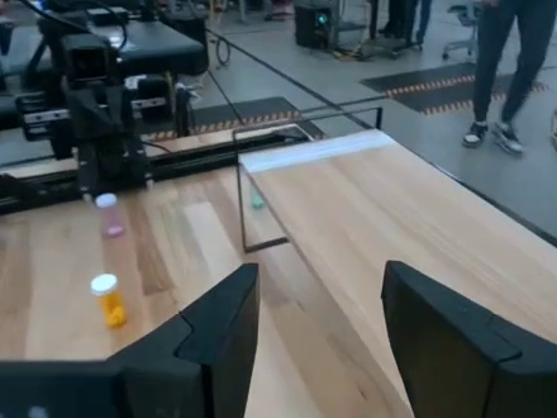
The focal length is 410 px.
1. Depth reading at the point at (228, 22)? Round it.
About 6.1 meters
2. Depth reading at the point at (309, 252)? Round it.
About 0.3 meters
3. Depth reading at the point at (284, 400)? Round it.
About 0.4 meters
4. Depth reading at the point at (24, 262)? Round it.
About 0.6 meters
